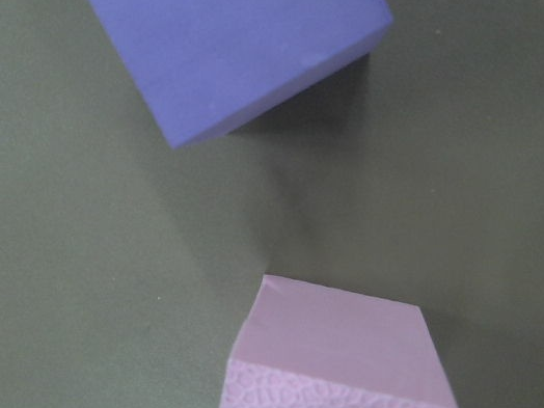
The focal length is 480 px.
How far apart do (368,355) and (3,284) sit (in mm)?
152

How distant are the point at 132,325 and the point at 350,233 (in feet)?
0.316

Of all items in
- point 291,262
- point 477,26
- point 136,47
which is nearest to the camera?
point 136,47

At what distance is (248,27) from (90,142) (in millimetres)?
101

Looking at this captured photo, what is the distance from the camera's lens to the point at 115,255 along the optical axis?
7.59 inches

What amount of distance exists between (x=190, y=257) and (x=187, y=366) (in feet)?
0.154

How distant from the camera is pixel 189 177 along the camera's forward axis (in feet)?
0.598

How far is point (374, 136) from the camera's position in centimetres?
17.1

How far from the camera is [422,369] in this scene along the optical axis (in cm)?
13.7

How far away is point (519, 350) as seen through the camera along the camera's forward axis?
0.593 feet

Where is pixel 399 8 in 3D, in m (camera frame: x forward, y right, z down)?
(0.161, 0.043, -0.066)

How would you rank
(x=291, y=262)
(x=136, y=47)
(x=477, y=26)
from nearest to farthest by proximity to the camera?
(x=136, y=47) < (x=477, y=26) < (x=291, y=262)

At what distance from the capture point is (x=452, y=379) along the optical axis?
0.608 feet

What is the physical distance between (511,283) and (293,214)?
8.4 cm

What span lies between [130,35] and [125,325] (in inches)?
4.99

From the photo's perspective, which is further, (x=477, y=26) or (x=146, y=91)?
(x=477, y=26)

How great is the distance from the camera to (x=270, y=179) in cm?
17.9

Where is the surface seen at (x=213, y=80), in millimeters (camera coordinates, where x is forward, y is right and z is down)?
(112, -14, -29)

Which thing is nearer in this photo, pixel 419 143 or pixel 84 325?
pixel 419 143

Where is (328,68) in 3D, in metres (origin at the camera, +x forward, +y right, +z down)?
(0.130, 0.015, -0.037)

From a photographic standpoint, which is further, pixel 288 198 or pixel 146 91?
pixel 288 198

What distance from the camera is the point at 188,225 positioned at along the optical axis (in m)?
0.186

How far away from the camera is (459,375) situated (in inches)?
7.28
